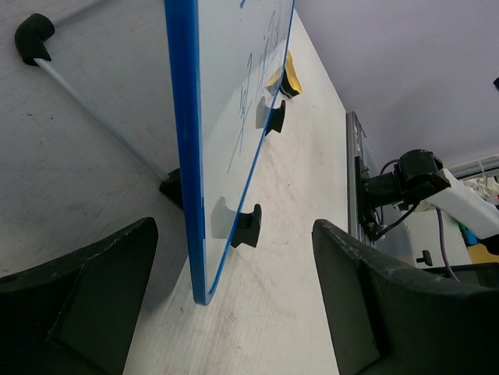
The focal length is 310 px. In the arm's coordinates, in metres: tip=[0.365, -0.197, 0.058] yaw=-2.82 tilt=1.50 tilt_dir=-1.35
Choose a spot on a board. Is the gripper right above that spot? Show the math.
Board: at (228, 44)
Spot straight below the gripper: (219, 229)
Error right in the image ≈ -0.065 m (measured parallel to the ground, though from here the point appears right of the landing spot)
Error up in the image ≈ 0.019 m
Image right, in the arm's axes = (cos(yaw), sin(yaw)) = (cos(-2.82), sin(-2.82)) = (-0.949, -0.316)
Image up, in the arm's axes = (-sin(yaw), cos(yaw)) = (0.316, -0.949)
Move = error right × image right + error up × image up = -0.065 × (-0.949, -0.316) + 0.019 × (0.316, -0.949) = (0.068, 0.003) m
Goal = tip + move = (0.365, -0.197) + (0.068, 0.003) = (0.433, -0.194) m
Distance to move = √(0.068² + 0.003²) = 0.068 m
Lined up (within 0.02 m)? 0.068 ≥ 0.02, so no
